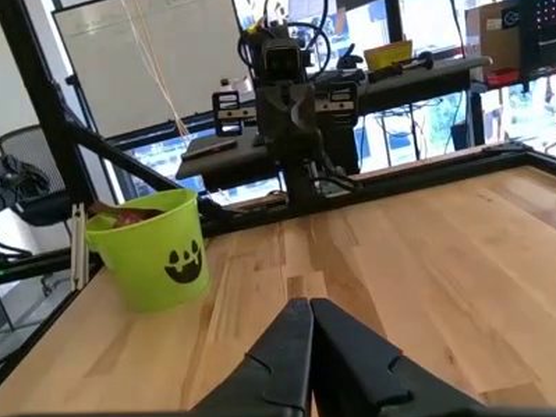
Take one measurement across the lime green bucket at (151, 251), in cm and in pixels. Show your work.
True size ≈ 11.8 cm
Edge pixels: (103, 260), (202, 244)
Apparent size = √((202 − 103)² + (260 − 244)²) = 100 px
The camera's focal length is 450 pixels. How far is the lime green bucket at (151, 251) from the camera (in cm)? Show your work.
Distance from the camera = focal length × true size / apparent size = 450 × 11.8 / 100 = 53.1 cm
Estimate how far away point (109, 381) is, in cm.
43.5
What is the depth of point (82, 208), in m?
0.747
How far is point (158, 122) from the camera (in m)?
3.273
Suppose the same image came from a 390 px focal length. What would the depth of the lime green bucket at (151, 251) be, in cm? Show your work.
Distance from the camera = focal length × true size / apparent size = 390 × 11.8 / 100 = 46.0 cm
